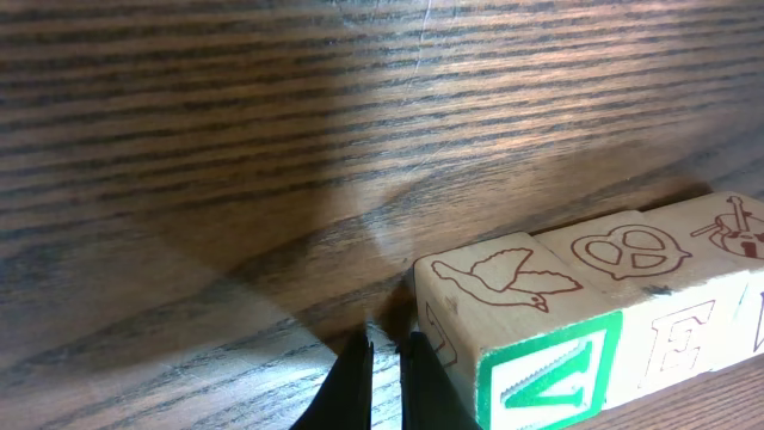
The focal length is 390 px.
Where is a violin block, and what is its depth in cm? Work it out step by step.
Pixel: (521, 327)
Opposite edges: (439, 355), (610, 311)
Size in pixels = √((610 − 439)² + (355 − 311)²) = 177 px
True size ≈ 3.3 cm
Depth = focal length × true size / size in pixels = 390 × 3.3 / 177 = 7.3 cm
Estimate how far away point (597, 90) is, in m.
0.083
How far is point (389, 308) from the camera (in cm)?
9.3
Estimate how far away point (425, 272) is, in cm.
8.5
